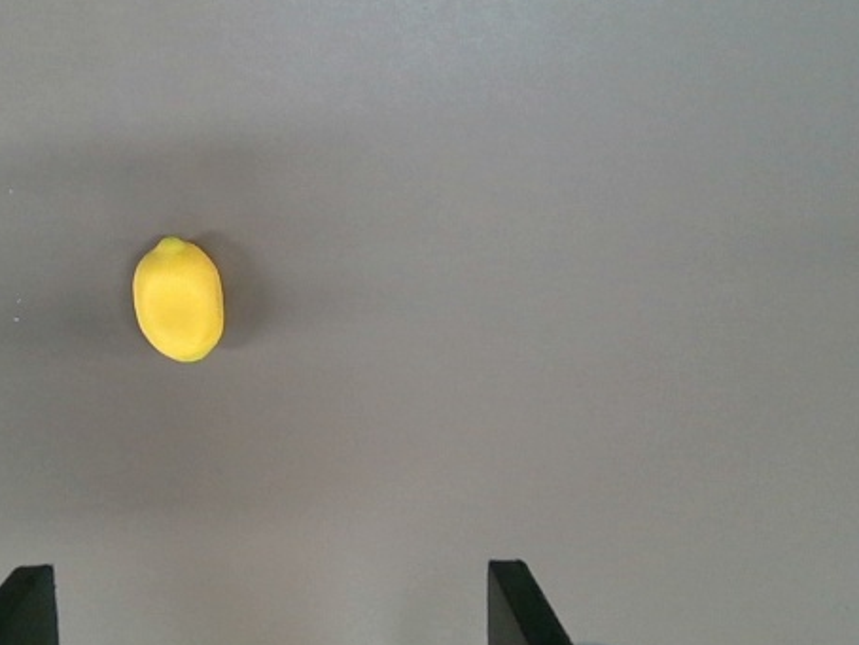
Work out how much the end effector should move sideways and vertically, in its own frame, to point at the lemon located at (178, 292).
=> 83 millimetres left, then 32 millimetres up
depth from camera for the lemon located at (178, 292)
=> ~504 millimetres
